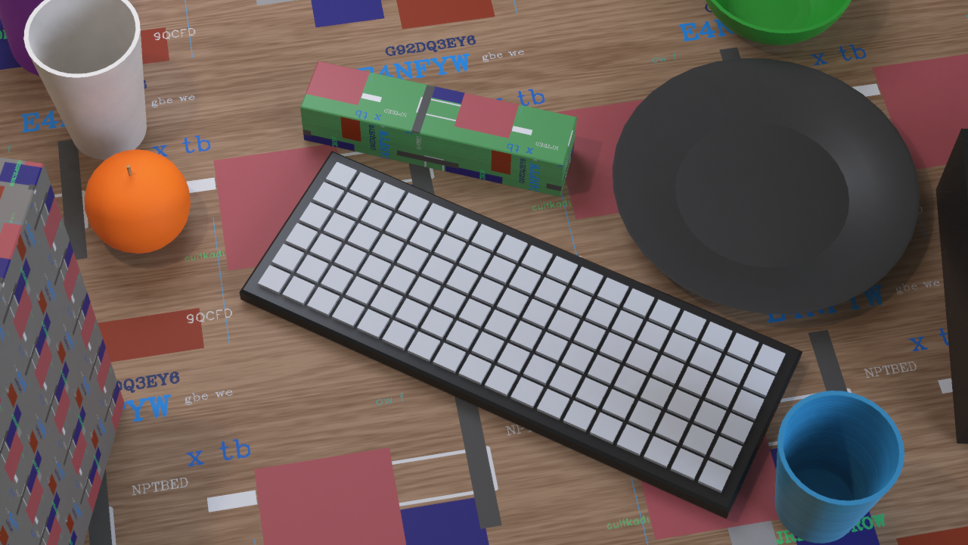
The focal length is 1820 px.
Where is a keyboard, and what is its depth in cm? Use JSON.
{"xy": [526, 331], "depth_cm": 121.6}
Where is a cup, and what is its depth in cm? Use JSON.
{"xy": [834, 464], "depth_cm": 117.3}
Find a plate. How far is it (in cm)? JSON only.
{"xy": [765, 185], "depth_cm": 129.4}
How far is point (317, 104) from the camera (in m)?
1.279
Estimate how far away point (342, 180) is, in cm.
127.5
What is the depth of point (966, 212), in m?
1.209
